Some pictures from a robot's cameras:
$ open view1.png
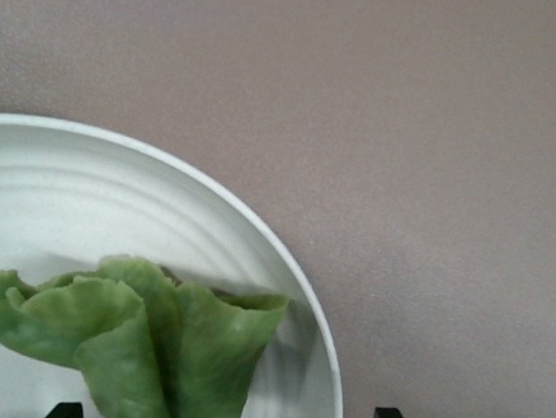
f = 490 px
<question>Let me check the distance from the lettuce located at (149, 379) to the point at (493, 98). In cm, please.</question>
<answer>16 cm</answer>
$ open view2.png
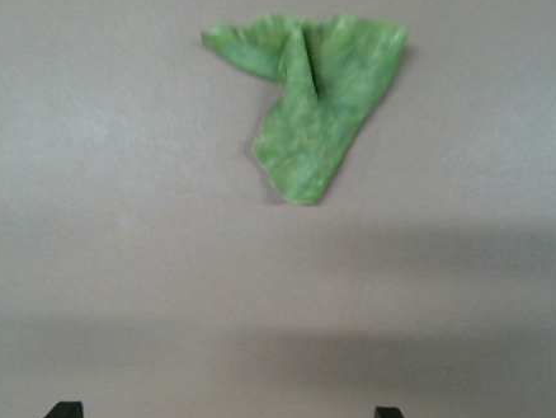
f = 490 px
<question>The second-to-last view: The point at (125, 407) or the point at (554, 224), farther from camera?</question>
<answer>the point at (554, 224)</answer>
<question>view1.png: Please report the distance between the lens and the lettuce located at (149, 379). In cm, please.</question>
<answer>14 cm</answer>
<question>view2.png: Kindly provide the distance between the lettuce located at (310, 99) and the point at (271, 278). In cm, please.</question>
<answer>11 cm</answer>
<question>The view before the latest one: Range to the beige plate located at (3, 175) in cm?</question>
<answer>14 cm</answer>
